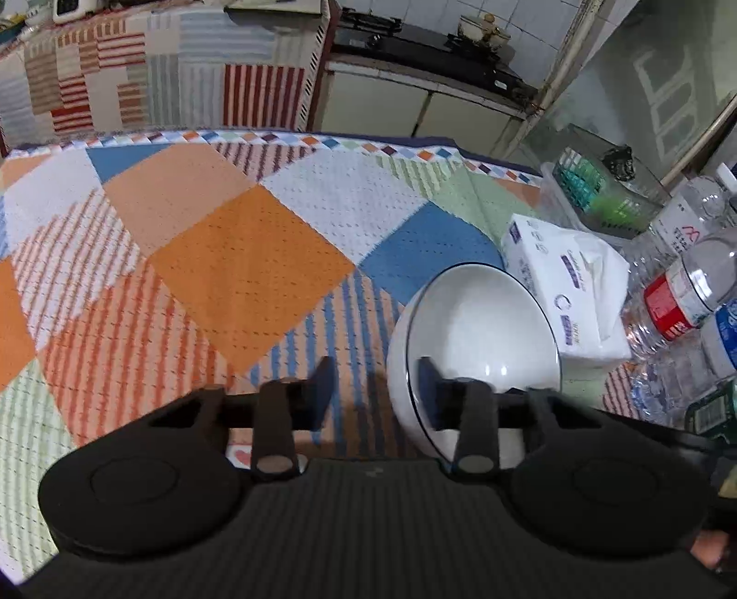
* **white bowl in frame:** yes
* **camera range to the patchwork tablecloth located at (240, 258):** 24.5 cm
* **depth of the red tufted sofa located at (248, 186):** no red tufted sofa visible
